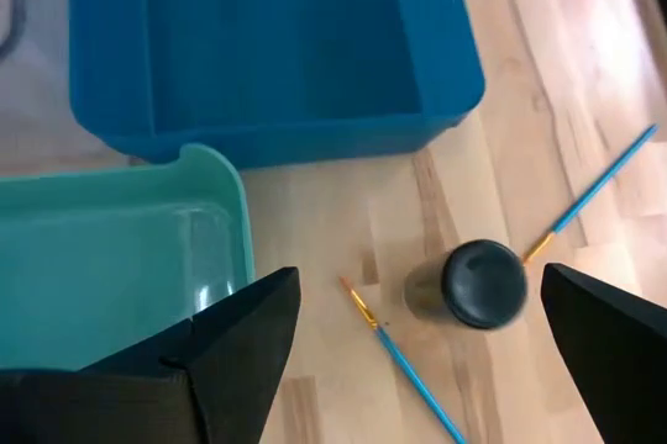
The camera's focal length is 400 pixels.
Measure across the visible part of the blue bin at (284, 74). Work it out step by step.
Real size ≈ 18.4 cm
Edge pixels: (69, 84), (484, 84)
Size in pixels = 484 - 69 = 415 px
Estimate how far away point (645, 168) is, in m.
0.296
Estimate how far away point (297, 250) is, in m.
0.234
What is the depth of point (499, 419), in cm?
23.5
